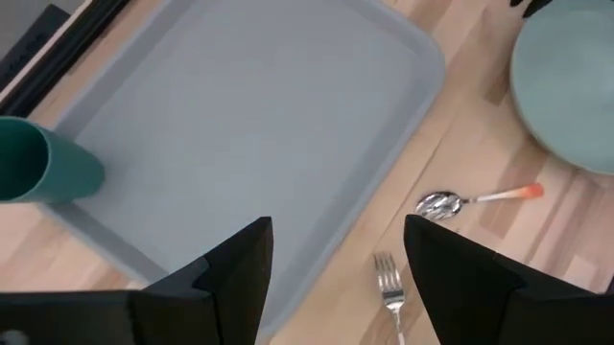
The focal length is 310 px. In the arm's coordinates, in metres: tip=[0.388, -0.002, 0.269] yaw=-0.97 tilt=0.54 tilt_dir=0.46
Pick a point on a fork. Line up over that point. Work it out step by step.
Fork: at (389, 277)
Going straight down, the gripper lands at: (301, 233)
Offset right in the picture ≈ 0.106 m
Offset up in the picture ≈ -0.054 m
Picture right, in the arm's axes = (cos(yaw), sin(yaw)) = (cos(-0.97), sin(-0.97)) = (0.565, -0.825)
Picture up, in the arm's axes = (-sin(yaw), cos(yaw)) = (0.825, 0.565)
Move = offset right * picture right + offset up * picture up = 0.106 * (0.565, -0.825) + (-0.054) * (0.825, 0.565) = (0.015, -0.118) m
New position = tip + move = (0.388, -0.002) + (0.015, -0.118) = (0.403, -0.120) m
Distance to move = sqrt(0.015^2 + (-0.118)^2) = 0.119 m
Lined up to begin with (within 0.02 m)? 0.119 >= 0.02, so no
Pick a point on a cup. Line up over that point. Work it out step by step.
Cup: at (52, 172)
Going straight down, the gripper lands at: (301, 233)
Offset right in the picture ≈ -0.234 m
Offset up in the picture ≈ 0.055 m
Picture right, in the arm's axes = (cos(yaw), sin(yaw)) = (cos(-0.97), sin(-0.97)) = (0.565, -0.825)
Picture up, in the arm's axes = (-sin(yaw), cos(yaw)) = (0.825, 0.565)
Move = offset right * picture right + offset up * picture up = -0.234 * (0.565, -0.825) + 0.055 * (0.825, 0.565) = (-0.087, 0.224) m
New position = tip + move = (0.388, -0.002) + (-0.087, 0.224) = (0.301, 0.222) m
Distance to move = sqrt((-0.087)^2 + 0.224^2) = 0.240 m
Lined up to begin with (within 0.02 m)? 0.240 >= 0.02, so no
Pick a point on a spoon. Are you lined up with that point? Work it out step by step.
Spoon: at (439, 204)
Going straight down, the gripper lands at: (301, 233)
Offset right in the picture ≈ 0.173 m
Offset up in the picture ≈ 0.035 m
Picture right, in the arm's axes = (cos(yaw), sin(yaw)) = (cos(-0.97), sin(-0.97)) = (0.565, -0.825)
Picture up, in the arm's axes = (-sin(yaw), cos(yaw)) = (0.825, 0.565)
Move = offset right * picture right + offset up * picture up = 0.173 * (0.565, -0.825) + 0.035 * (0.825, 0.565) = (0.127, -0.123) m
New position = tip + move = (0.388, -0.002) + (0.127, -0.123) = (0.515, -0.125) m
Distance to move = sqrt(0.127^2 + (-0.123)^2) = 0.177 m
Lined up (within 0.02 m)? 0.177 >= 0.02, so no
